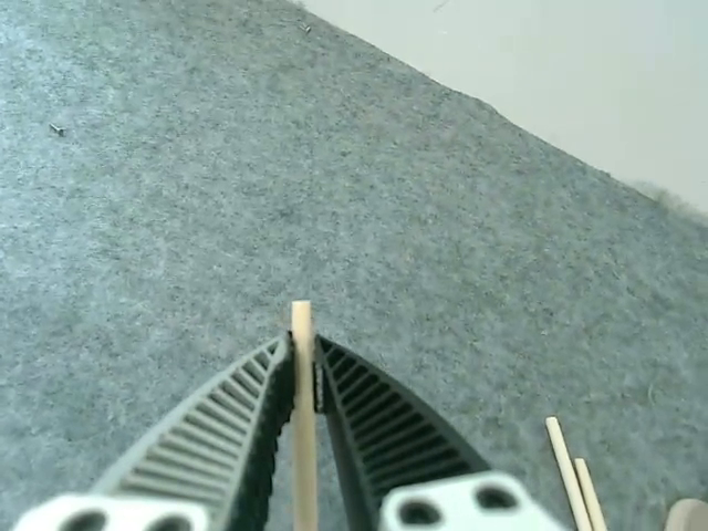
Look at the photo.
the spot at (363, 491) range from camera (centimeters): 8.1
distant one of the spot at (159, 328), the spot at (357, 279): spot at (357, 279)
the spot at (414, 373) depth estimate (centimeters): 24.3
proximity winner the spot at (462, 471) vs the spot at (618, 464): spot at (462, 471)
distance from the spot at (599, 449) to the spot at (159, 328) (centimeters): 22.6
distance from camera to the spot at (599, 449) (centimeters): 26.1
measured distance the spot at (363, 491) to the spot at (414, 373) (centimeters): 16.6
